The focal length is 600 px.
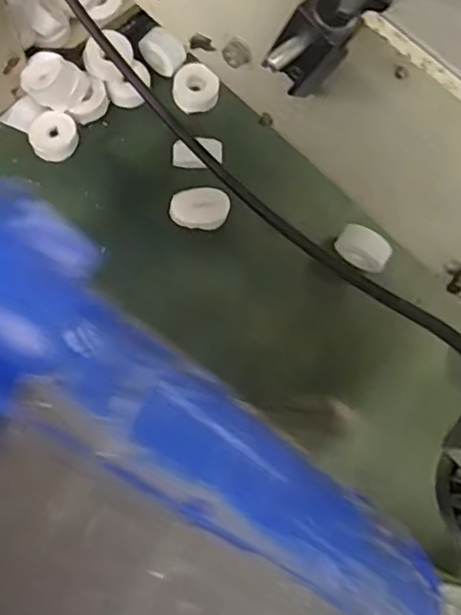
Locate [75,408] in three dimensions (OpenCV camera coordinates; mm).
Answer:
(-77, 47, 304)

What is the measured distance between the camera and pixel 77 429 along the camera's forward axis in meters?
0.304

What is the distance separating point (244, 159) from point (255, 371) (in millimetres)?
431

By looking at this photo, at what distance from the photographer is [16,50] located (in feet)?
3.388

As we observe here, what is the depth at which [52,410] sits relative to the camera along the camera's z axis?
298mm

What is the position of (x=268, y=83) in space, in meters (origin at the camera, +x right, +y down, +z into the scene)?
(0.039, -0.228, 0.581)

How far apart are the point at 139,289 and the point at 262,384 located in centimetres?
29.5

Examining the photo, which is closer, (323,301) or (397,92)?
(397,92)

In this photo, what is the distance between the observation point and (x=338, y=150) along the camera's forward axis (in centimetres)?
57.7

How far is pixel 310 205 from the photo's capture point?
1.205 metres

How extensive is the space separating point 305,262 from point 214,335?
8.93 inches

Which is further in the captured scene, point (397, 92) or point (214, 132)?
point (214, 132)

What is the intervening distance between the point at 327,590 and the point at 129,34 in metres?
1.207

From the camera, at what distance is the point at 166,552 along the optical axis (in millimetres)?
323

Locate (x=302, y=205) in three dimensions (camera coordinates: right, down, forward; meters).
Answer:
(0.143, -0.213, 1.211)

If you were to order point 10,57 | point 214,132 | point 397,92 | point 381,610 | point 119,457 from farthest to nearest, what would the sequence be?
point 214,132 > point 10,57 > point 397,92 > point 381,610 > point 119,457

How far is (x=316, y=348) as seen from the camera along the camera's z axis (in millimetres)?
1188

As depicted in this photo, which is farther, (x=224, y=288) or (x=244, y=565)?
(x=224, y=288)

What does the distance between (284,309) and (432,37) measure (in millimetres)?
779

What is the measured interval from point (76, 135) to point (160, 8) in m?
0.605

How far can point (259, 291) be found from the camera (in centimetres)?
119.9

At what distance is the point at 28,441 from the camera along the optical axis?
29.3 cm

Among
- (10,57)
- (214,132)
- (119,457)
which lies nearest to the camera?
(119,457)
